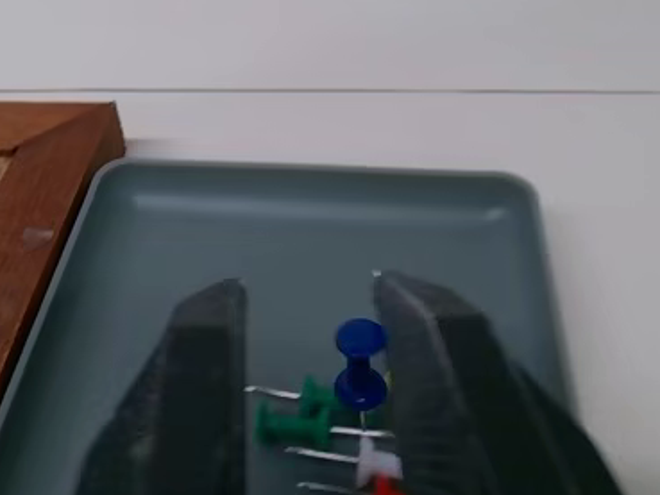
Measured from the camera, is pixel (33, 133) farther than pixel (494, 406)? yep
Tell me the distance from the camera to pixel (353, 465). Use centimeters. No need to be exact. Digits only. 12
Not the pixel distance, the real one: how far is pixel (11, 326) from pixel (562, 417)? Use centimeters. No need to be exact. Digits only. 10
Estimate depth: pixel (424, 331). Use centimeters. No need to be exact. Digits only. 8
Estimate depth: pixel (11, 326). Use centimeters. No need to be exact. Digits only. 12
the depth at pixel (591, 451)? Use centimeters. No need to be exact. Digits only. 7
What's the distance to pixel (562, 417) from the camera position? Use centimeters. No need to be exact. Digits only. 7
